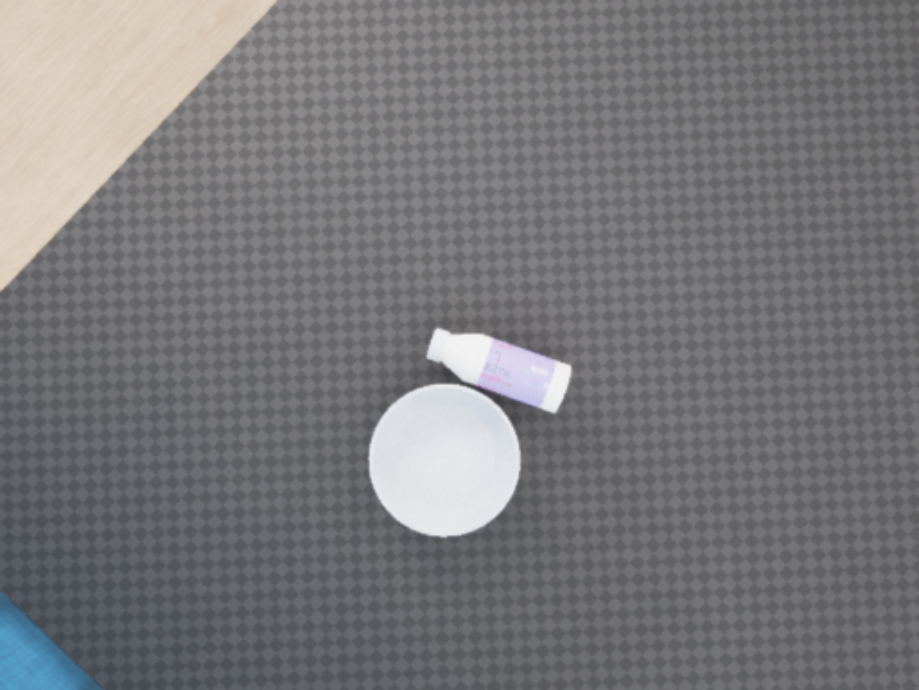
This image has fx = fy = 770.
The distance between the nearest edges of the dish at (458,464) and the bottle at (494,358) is 0.8cm.
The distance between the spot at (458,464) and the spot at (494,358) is 11.6cm.
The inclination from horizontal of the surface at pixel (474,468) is 0°.
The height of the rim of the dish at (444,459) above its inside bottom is 3.3cm.
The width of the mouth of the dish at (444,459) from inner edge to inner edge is 13.5cm.
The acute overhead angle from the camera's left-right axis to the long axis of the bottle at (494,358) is 20°.
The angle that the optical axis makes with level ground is 87°.
